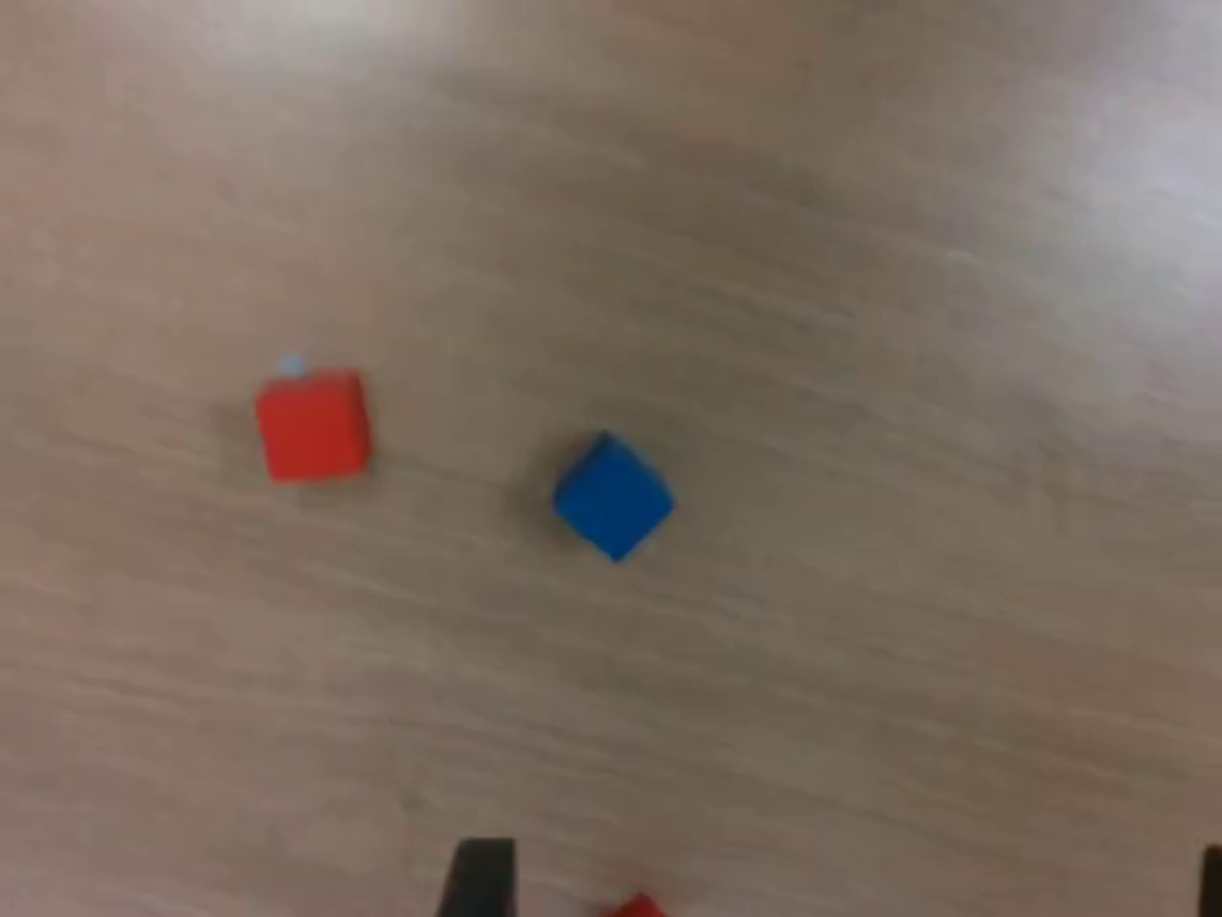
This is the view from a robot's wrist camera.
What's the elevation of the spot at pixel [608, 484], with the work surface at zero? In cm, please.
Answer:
2.7
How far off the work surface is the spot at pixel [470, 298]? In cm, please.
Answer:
0.0
